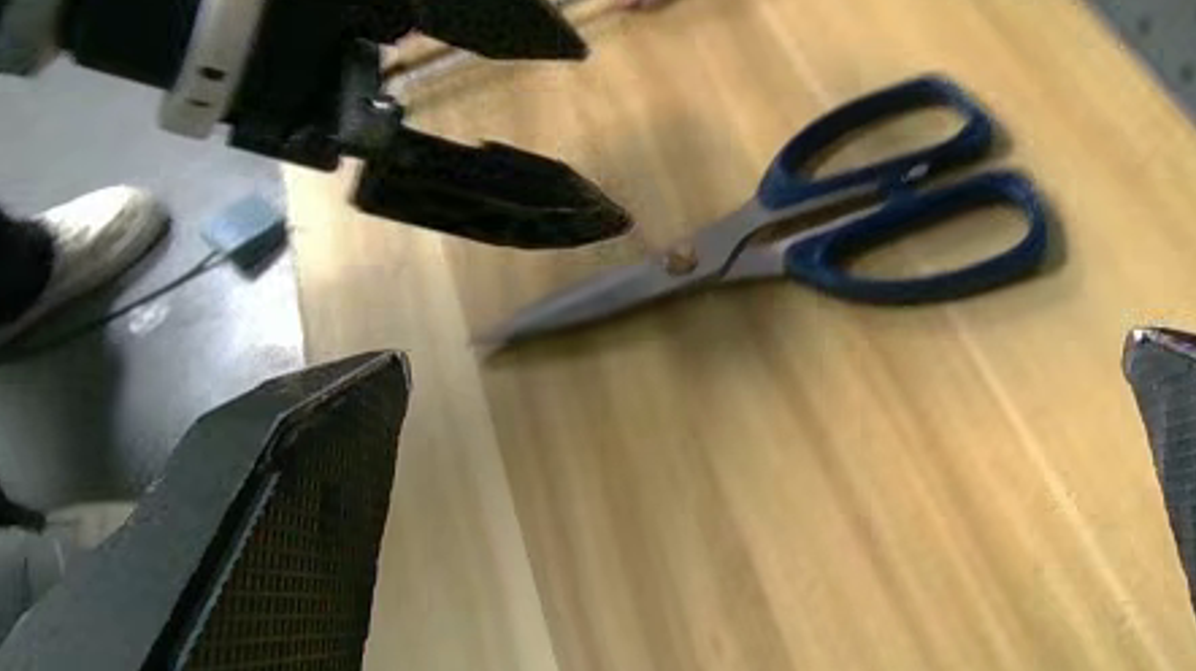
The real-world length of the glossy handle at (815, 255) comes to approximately 77 millimeters.
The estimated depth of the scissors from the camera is 335 millimeters.
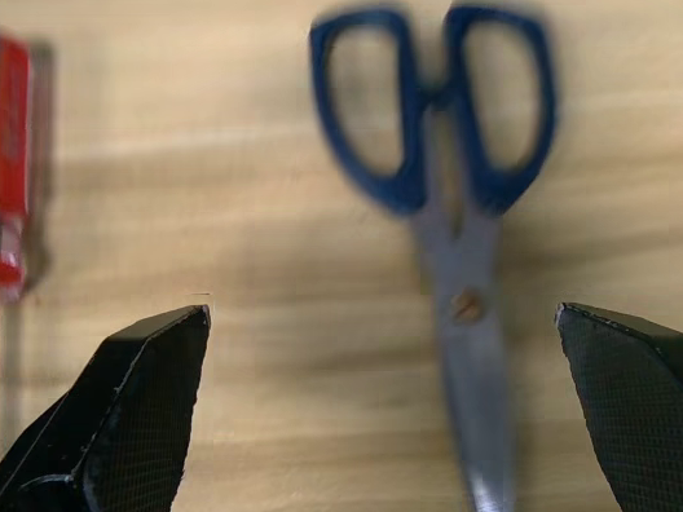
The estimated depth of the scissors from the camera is 155 millimeters.
